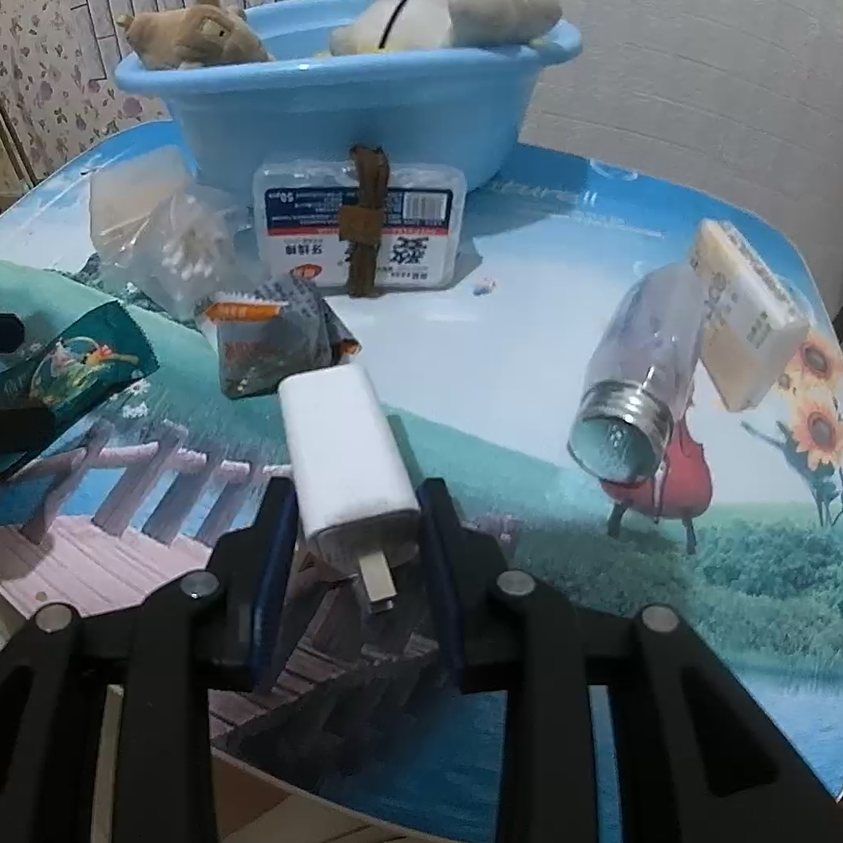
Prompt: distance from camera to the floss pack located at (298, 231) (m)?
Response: The floss pack located at (298, 231) is at a depth of 0.180 m.

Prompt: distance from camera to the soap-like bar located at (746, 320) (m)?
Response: The soap-like bar located at (746, 320) is at a depth of 0.134 m.

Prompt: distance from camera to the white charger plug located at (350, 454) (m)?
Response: The white charger plug located at (350, 454) is at a depth of 0.105 m.

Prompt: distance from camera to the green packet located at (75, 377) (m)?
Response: The green packet located at (75, 377) is at a depth of 0.169 m.

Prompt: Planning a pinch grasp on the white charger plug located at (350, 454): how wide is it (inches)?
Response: The width of the white charger plug located at (350, 454) is 1.0 in.

